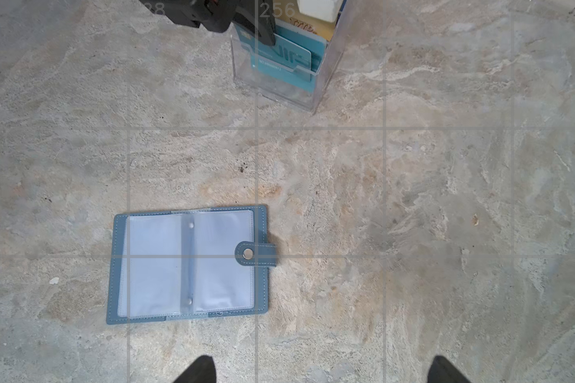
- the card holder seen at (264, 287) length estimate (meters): 0.171
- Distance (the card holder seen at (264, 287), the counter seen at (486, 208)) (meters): 0.254
